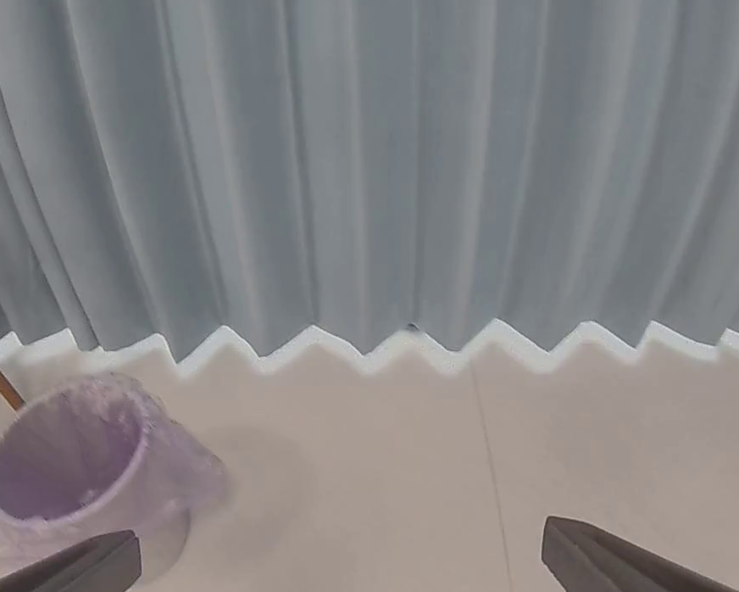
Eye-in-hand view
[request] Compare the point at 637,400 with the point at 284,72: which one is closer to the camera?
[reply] the point at 284,72
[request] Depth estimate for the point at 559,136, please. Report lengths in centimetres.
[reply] about 66 cm
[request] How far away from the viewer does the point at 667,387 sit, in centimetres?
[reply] about 77 cm
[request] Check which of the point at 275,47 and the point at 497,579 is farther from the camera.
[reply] the point at 275,47
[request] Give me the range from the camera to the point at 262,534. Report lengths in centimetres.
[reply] about 59 cm
